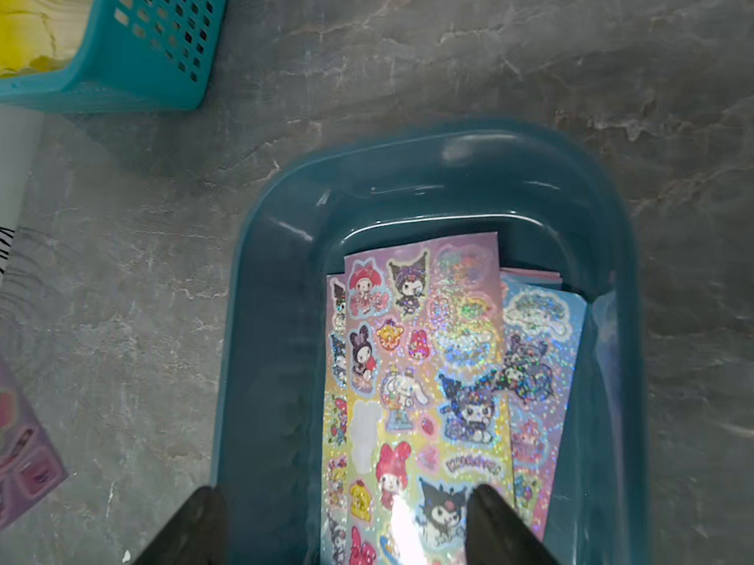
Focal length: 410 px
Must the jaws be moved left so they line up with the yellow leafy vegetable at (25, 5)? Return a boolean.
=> true
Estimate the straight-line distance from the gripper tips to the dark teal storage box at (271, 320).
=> approx. 13.9 centimetres
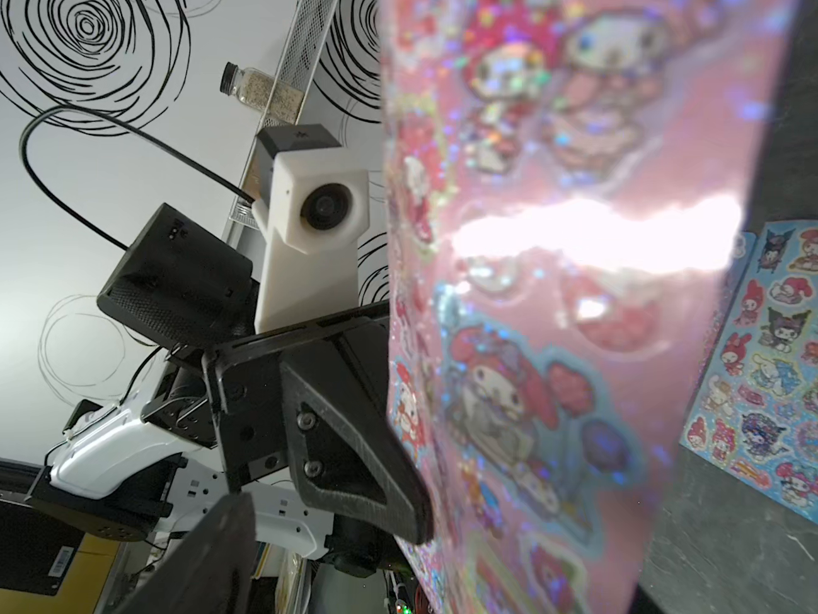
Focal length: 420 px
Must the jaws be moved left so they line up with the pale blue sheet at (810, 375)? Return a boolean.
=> false
